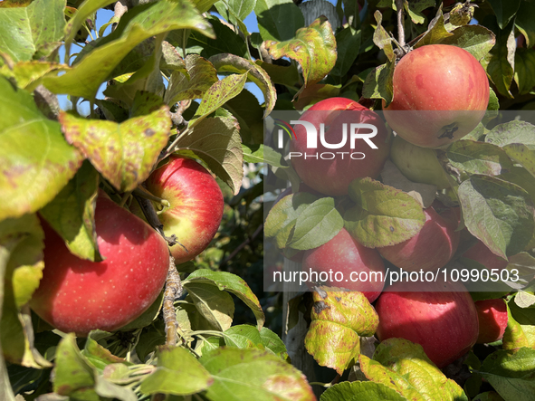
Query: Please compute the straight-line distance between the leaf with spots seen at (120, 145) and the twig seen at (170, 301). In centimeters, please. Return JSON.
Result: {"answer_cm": 12.9}
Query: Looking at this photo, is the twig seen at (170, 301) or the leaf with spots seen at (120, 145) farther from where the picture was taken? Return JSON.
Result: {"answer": "twig"}
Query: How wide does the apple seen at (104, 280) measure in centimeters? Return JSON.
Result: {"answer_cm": 8.3}
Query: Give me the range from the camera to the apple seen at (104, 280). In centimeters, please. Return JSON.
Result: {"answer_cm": 30.0}
